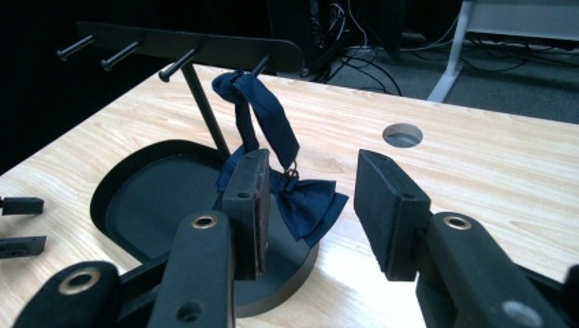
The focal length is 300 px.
[request] Depth estimate for the point at (145, 246), please. Use centimetres. Leave out the unit.
[reply] 33.0
[request] Estimate the camera's range to the point at (366, 289). Use centimetres. Leave out the unit.
[reply] 25.9
[request] Estimate depth: the point at (387, 253). Use centimetres. Leave out the unit.
[reply] 7.8
[request] I need to know: is the point at (525, 73) over 90 centimetres from the camera?
[reply] yes
[request] i need the depth for the point at (418, 163)
Use centimetres. Leave out the unit.
[reply] 34.8
[request] Need to know the nearer one: the point at (484, 302) or the point at (256, 182).
[reply] point at (484, 302)
